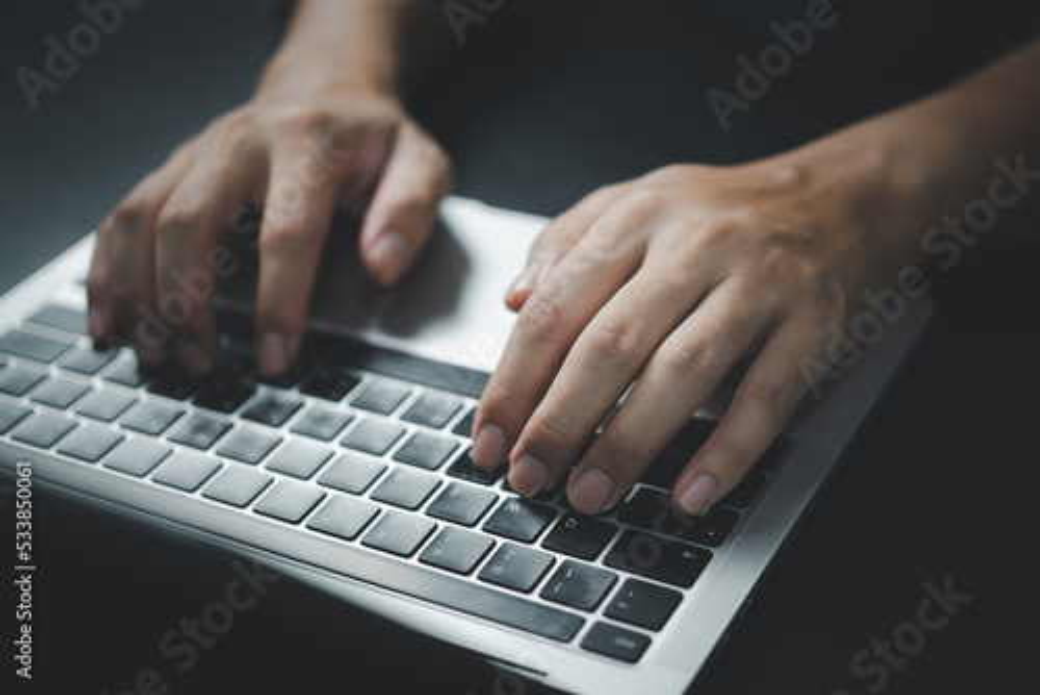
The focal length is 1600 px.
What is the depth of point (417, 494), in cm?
44.2
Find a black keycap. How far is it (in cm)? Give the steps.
Position in the image: (658, 558)
Endpoints: (610, 550), (706, 564)
Size in the image = sqrt((706 - 610)^2 + (564 - 550)^2) = 97 px
True size ≈ 2.5 cm
Depth = focal length * true size / size in the image = 1600 * 2.5 / 97 = 41.2 cm
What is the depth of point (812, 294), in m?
0.465
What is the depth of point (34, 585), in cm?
44.9
